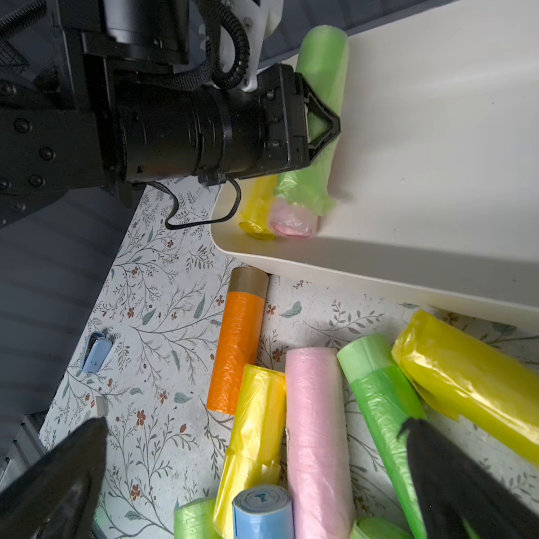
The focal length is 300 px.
**Question:** In the end effector's frame, what displacement reaches the pink roll at (318, 457)?
A. right by 4.5 cm; down by 13.8 cm; forward by 8.3 cm
B. left by 4.5 cm; down by 13.8 cm; forward by 8.3 cm
C. right by 4.5 cm; up by 13.8 cm; forward by 8.3 cm
D. left by 4.5 cm; up by 13.8 cm; forward by 8.3 cm
**Answer:** A. right by 4.5 cm; down by 13.8 cm; forward by 8.3 cm

**Question:** Measured only along the gripper's pointing direction, how far away from the fingertips is the light green roll at (324, 51)?
A. 13.7 cm
B. 25.9 cm
**Answer:** B. 25.9 cm

**Question:** Could you tell me the side and height adjustment to line the gripper up with the light green roll at (324, 51)?
A. left by 5.6 cm; up by 12.6 cm
B. right by 5.6 cm; up by 12.6 cm
C. left by 5.6 cm; down by 12.6 cm
D. right by 5.6 cm; down by 12.6 cm
**Answer:** B. right by 5.6 cm; up by 12.6 cm

